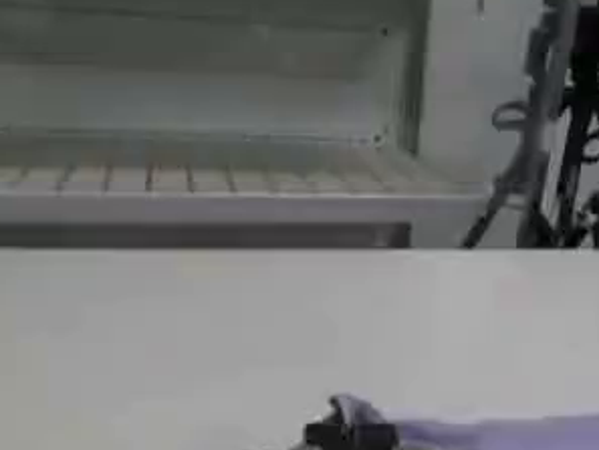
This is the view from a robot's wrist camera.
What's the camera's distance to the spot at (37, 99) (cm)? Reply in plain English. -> Looks like 116.8 cm.
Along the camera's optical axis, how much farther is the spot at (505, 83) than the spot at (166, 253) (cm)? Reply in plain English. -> It's 81.0 cm farther away.
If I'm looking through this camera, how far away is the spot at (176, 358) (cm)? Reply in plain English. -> Its depth is about 36.2 cm.
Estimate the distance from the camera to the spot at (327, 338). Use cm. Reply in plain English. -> The spot at (327, 338) sits about 39.7 cm away.
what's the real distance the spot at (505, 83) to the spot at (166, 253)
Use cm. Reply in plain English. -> Looks like 99.8 cm.
